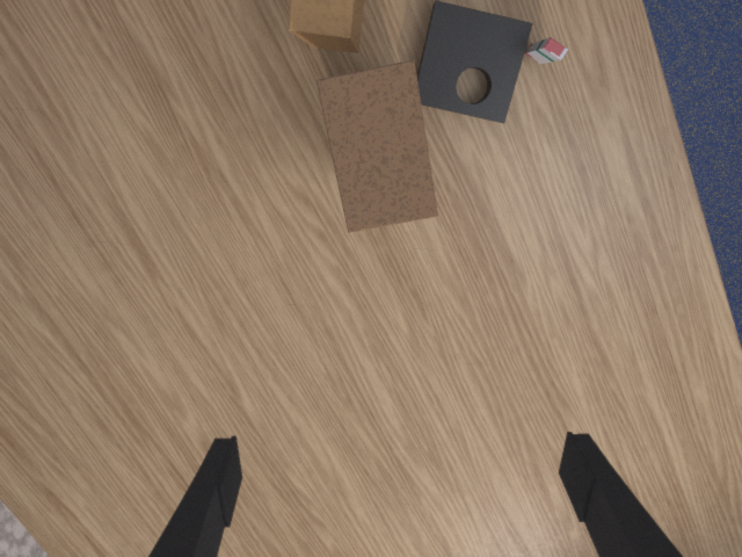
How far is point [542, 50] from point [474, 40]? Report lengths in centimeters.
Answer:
6.3
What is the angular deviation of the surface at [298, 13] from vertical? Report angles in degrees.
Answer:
90
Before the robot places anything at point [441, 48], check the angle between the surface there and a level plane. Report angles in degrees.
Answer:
0
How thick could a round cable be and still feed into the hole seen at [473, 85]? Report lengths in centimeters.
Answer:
3.3
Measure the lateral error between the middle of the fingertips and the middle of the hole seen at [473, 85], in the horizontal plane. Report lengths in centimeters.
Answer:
13.0
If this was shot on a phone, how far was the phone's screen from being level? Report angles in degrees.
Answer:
19
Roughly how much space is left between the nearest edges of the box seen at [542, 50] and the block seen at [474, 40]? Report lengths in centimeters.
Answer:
0.5
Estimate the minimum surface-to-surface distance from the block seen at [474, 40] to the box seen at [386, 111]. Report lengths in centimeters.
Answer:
0.7
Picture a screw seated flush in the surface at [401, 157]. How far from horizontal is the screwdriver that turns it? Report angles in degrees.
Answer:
90
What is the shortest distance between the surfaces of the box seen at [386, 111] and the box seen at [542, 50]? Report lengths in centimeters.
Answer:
12.1
